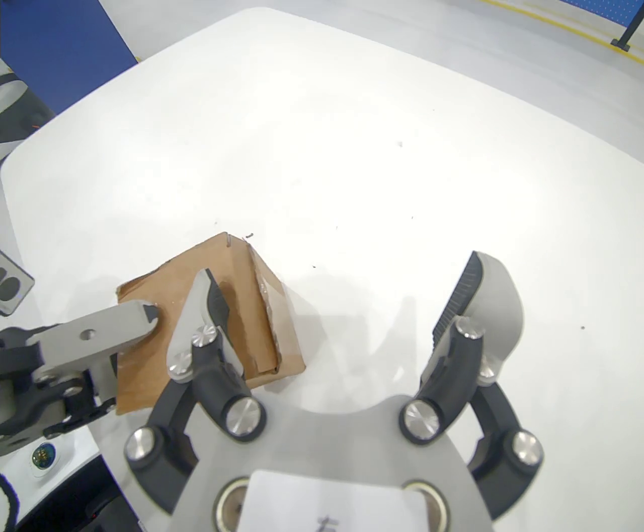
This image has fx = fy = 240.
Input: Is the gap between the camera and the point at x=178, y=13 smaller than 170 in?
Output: Yep.
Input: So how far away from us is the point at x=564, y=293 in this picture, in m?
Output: Around 0.210 m.
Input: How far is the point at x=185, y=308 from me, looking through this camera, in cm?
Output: Around 9.1 cm.
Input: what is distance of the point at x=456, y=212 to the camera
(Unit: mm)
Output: Around 251 mm.
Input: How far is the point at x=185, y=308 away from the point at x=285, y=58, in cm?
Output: Around 46.7 cm.
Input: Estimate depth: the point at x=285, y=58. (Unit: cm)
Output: Around 39.4 cm.
